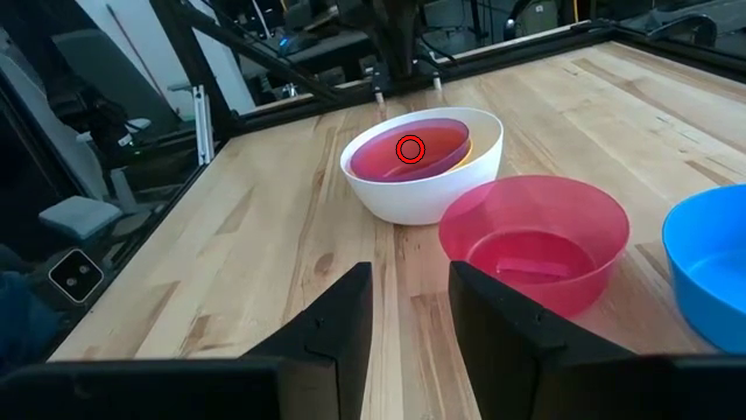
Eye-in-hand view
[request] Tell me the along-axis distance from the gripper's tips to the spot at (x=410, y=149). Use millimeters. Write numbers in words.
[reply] three hundred nineteen millimetres
